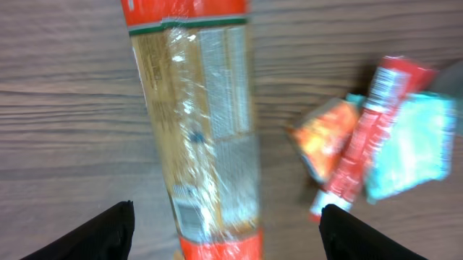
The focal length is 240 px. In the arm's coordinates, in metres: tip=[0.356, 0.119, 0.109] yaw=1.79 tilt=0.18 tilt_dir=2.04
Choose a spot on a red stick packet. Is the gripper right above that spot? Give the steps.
Red stick packet: at (402, 76)
Going straight down, the gripper lands at: (209, 134)
Offset right in the picture ≈ 0.148 m
Offset up in the picture ≈ 0.039 m
Picture right, in the arm's axes = (cos(yaw), sin(yaw)) = (cos(1.79), sin(1.79)) = (-0.217, 0.976)
Picture up, in the arm's axes = (-sin(yaw), cos(yaw)) = (-0.976, -0.217)
Move = offset right × picture right + offset up × picture up = 0.148 × (-0.217, 0.976) + 0.039 × (-0.976, -0.217) = (-0.070, 0.136) m
New position = tip + move = (0.356, 0.119) + (-0.070, 0.136) = (0.286, 0.255) m
Length of the move = √((-0.070)² + 0.136²) = 0.153 m
Lined up (within 0.02 m)? 0.153 ≥ 0.02, so no
